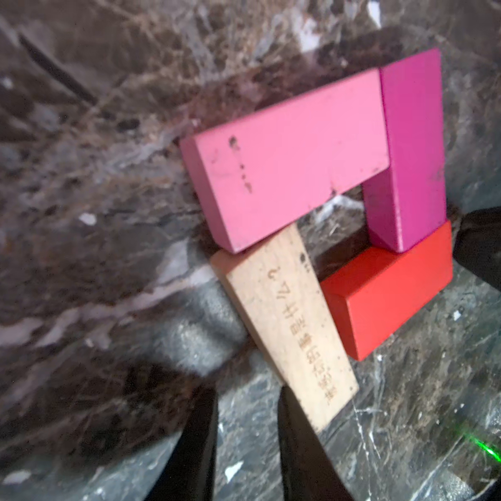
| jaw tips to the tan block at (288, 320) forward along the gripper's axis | 0.5 cm |
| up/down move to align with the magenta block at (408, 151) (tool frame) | up: 7.1 cm |
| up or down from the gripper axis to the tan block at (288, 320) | up |
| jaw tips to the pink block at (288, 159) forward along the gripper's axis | 1.3 cm |
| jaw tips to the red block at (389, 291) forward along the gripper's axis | 2.5 cm |
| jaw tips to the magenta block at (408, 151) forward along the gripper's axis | 3.6 cm |
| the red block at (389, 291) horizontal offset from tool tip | right: 5.5 cm |
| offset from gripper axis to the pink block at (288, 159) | right: 1.2 cm, up: 7.3 cm |
